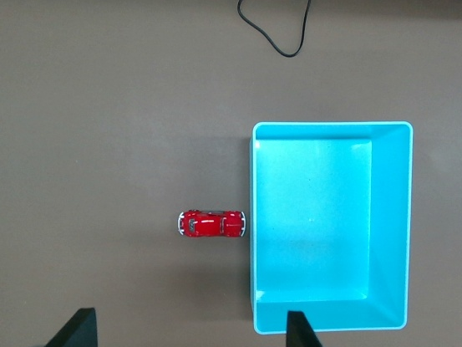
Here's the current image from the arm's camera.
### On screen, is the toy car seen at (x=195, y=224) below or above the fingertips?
above

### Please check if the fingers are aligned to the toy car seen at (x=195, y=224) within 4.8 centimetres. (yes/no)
yes

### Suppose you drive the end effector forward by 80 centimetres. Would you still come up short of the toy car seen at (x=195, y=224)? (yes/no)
no

